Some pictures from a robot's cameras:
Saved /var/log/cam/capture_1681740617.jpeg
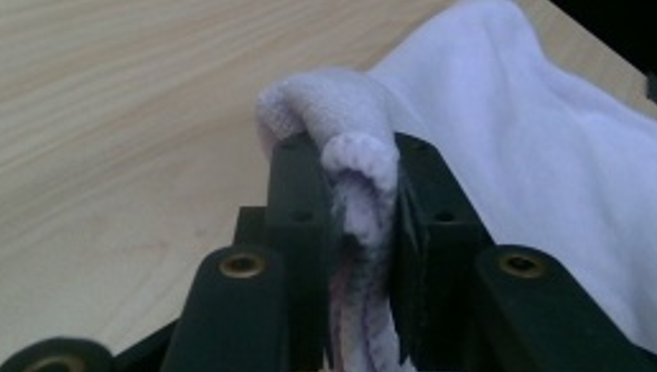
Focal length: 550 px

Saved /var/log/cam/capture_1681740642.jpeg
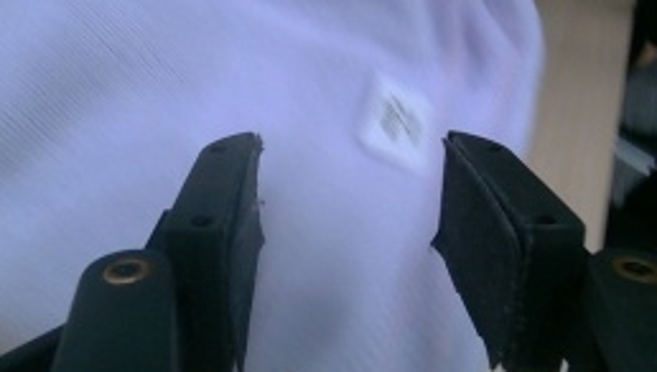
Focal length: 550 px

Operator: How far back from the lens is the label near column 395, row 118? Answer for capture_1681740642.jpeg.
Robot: Maybe 0.204m.
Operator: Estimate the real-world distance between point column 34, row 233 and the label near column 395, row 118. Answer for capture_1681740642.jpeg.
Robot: About 0.125m.
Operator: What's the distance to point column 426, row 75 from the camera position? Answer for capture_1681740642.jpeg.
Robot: 0.221m from the camera.
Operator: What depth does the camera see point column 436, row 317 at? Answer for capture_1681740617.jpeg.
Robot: Roughly 0.081m from the viewpoint.
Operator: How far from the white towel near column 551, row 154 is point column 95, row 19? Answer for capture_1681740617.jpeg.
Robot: Just about 0.241m.
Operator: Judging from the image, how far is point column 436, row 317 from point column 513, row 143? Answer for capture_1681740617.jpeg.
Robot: 0.241m or so.
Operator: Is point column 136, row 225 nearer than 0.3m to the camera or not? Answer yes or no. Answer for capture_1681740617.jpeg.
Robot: Yes.
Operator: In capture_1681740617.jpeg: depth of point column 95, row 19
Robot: Looks like 0.240m.
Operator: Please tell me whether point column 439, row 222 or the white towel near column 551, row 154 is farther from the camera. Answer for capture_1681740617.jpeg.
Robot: Farther: the white towel near column 551, row 154
